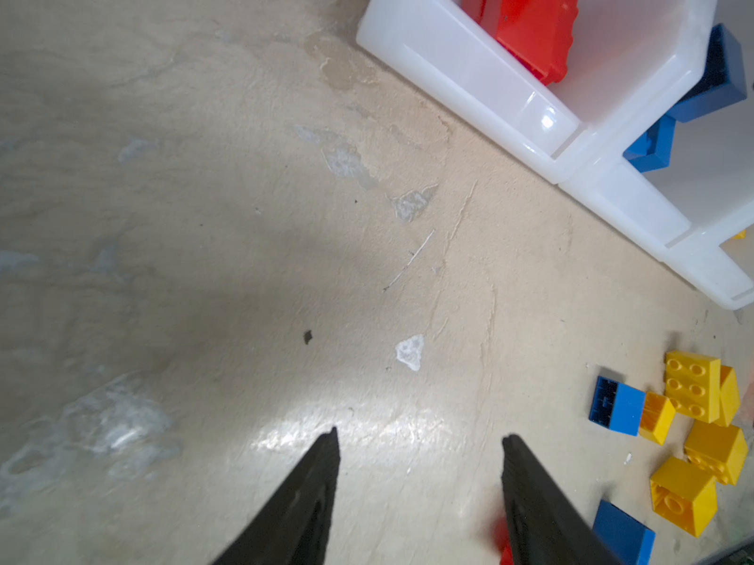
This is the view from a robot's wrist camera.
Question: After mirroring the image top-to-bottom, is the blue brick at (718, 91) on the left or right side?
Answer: Right.

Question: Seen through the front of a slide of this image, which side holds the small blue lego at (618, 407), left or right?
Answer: Right.

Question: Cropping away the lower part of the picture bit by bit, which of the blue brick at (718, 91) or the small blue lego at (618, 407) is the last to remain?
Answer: The blue brick.

